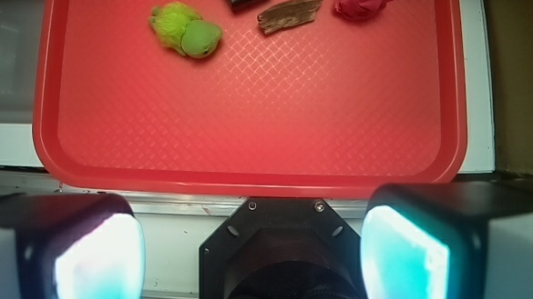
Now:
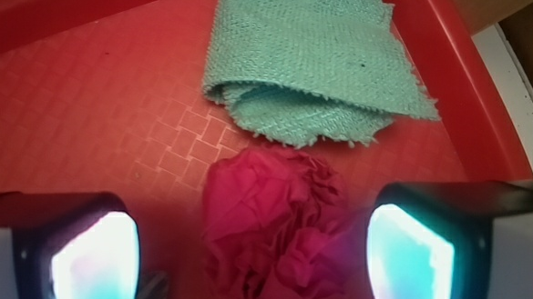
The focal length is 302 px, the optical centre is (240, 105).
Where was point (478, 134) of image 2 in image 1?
[445, 2]
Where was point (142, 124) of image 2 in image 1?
out of view
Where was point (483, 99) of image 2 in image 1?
out of view
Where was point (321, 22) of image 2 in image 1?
out of view
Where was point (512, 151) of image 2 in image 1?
[454, 7]
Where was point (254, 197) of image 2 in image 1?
out of view
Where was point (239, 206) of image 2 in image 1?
out of view
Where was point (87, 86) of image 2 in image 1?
out of view
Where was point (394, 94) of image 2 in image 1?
out of view
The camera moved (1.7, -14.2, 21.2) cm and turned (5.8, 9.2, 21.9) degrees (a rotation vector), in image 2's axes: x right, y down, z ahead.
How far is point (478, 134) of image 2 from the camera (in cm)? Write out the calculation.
In image 1: (445, 2)
Lens distortion: too large to triangulate
Estimated depth ≈ 10.7 cm
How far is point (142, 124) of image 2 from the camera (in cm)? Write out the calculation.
In image 1: out of view, so can't triangulate
Estimated depth ≈ 11.3 cm
